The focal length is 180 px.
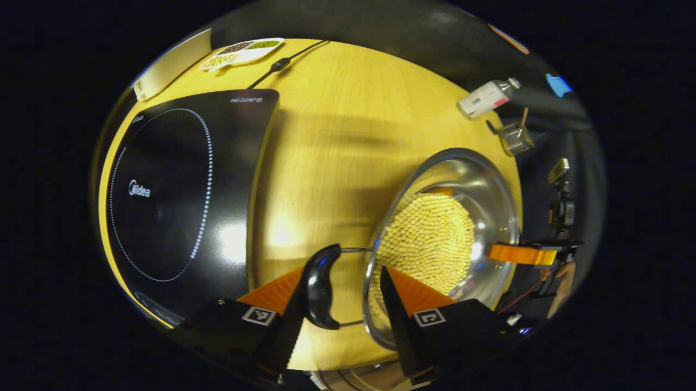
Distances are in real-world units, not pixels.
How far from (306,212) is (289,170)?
0.057 meters

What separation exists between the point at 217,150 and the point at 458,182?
28.4 centimetres

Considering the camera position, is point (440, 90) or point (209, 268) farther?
point (440, 90)

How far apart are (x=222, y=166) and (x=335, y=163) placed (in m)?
0.126

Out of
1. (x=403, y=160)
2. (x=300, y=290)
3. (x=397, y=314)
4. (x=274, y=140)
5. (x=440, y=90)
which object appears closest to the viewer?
(x=397, y=314)

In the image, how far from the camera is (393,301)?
89 millimetres

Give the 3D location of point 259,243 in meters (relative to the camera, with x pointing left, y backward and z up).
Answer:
(0.095, -0.164, -0.055)

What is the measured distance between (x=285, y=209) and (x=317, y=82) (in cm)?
22.6

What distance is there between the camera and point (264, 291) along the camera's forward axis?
0.278 feet

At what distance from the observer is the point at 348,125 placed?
21.8 centimetres

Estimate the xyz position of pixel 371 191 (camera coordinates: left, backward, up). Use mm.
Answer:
(-28, -209, 10)

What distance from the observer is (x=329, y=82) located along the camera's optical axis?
0.729ft

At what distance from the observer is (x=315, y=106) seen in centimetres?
20.8

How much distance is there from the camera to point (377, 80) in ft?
0.840

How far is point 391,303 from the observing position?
91 millimetres

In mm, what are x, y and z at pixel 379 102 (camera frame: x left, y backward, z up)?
(-51, -242, 179)

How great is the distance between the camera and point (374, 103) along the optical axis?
238 millimetres

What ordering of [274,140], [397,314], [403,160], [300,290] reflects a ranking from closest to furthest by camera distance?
[397,314], [300,290], [274,140], [403,160]

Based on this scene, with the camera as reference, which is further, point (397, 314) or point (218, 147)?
point (218, 147)

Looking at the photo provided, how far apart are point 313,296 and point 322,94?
27.7 centimetres

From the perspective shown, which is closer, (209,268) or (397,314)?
(397,314)

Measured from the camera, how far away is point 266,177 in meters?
0.176

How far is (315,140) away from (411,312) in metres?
0.212
